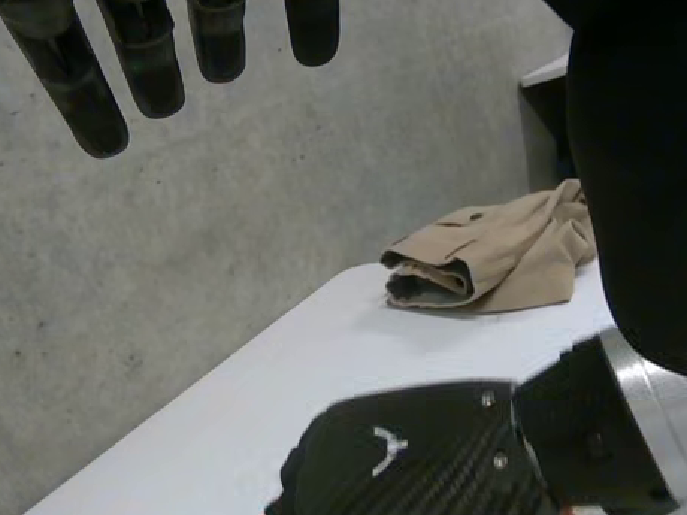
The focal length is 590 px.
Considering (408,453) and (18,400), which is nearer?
(408,453)

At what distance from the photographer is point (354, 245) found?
108.2 cm

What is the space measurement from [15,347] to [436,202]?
36.20 inches

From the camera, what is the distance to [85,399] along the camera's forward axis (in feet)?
2.199

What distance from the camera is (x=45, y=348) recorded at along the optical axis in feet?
2.108

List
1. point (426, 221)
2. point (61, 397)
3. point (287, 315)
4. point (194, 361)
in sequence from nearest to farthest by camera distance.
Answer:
1. point (61, 397)
2. point (194, 361)
3. point (287, 315)
4. point (426, 221)

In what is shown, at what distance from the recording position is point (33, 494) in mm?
613

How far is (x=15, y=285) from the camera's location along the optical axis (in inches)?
24.64

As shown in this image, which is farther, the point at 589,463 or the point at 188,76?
the point at 188,76

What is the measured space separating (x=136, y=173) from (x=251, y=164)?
0.201 meters

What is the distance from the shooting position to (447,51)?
1417 mm

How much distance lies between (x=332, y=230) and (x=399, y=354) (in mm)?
438

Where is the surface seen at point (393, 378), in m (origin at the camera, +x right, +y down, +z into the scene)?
(0.050, 0.123, 0.589)

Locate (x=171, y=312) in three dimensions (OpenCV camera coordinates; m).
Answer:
(-0.229, 0.074, 0.772)

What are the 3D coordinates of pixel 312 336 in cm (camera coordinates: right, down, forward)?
(-4.1, 10.7, 78.3)

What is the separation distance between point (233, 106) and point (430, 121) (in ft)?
1.864

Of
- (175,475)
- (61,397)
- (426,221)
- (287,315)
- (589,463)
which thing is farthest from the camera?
(426,221)

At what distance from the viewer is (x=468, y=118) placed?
1.467m

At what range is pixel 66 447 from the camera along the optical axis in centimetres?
64.6

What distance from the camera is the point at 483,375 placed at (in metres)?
0.530

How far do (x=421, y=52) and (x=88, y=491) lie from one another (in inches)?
43.49

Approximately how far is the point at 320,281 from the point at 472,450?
786 mm

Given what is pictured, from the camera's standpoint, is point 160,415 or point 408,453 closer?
point 408,453
